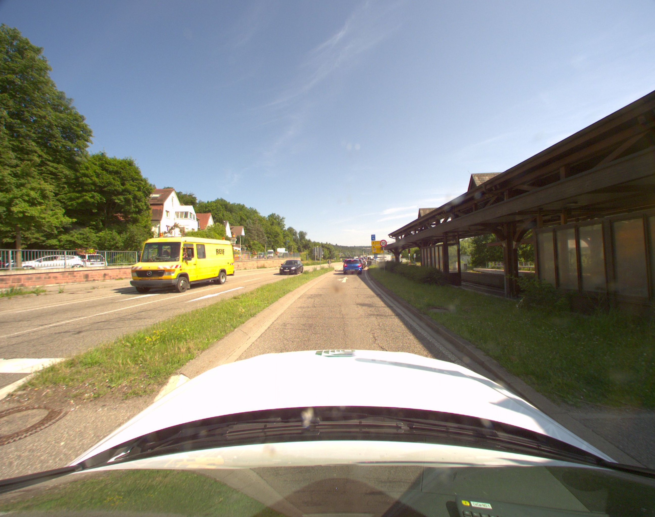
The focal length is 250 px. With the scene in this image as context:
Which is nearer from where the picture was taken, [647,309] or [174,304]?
[647,309]

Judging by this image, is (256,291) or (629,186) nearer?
(629,186)

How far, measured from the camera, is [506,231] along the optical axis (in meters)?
10.2

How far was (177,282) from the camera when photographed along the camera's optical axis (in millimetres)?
11224

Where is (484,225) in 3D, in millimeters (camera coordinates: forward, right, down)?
(10214, 6339, -1292)

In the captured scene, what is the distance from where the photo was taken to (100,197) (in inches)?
1048

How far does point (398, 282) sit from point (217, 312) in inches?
375

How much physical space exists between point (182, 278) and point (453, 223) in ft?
41.6

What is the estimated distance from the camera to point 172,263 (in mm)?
10934

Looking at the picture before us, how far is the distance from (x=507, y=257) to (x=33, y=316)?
51.4 feet

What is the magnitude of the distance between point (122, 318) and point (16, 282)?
11.8 meters

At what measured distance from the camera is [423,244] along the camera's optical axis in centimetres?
1706

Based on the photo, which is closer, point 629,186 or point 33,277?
point 629,186

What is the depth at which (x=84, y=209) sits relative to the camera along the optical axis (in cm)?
2711

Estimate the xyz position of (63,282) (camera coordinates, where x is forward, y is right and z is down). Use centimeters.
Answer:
(1395, -1531, 141)

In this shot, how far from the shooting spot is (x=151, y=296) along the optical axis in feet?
32.1

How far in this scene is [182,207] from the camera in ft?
141

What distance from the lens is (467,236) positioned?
16.1 m

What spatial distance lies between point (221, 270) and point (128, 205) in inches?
832

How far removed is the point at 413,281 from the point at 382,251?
2309 cm

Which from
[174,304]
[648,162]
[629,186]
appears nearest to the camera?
[648,162]

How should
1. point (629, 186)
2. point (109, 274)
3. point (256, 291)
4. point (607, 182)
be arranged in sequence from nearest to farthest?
point (607, 182), point (629, 186), point (256, 291), point (109, 274)

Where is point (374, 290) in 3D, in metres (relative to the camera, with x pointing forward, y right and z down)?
(11.23, 1.95, 1.50)
